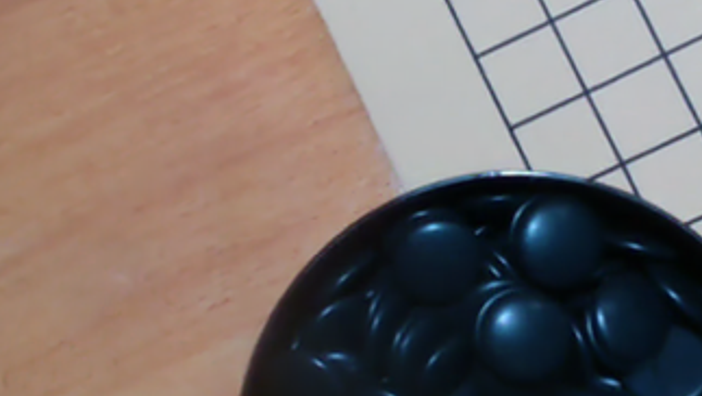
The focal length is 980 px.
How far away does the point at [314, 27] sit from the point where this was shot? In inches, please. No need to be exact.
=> 11 in
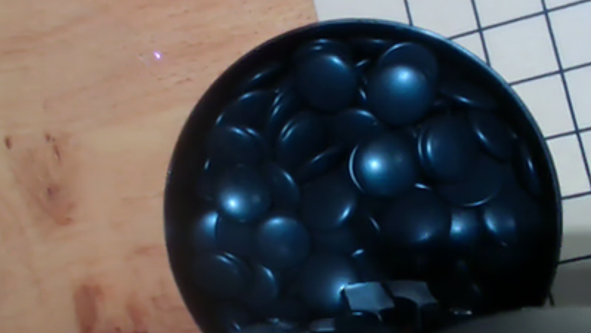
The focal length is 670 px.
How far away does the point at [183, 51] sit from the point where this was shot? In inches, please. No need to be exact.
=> 11 in
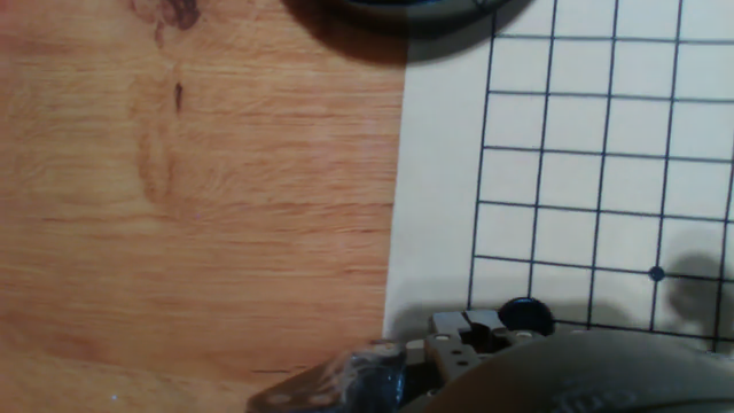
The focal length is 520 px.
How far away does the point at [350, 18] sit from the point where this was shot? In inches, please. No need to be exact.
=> 9 in
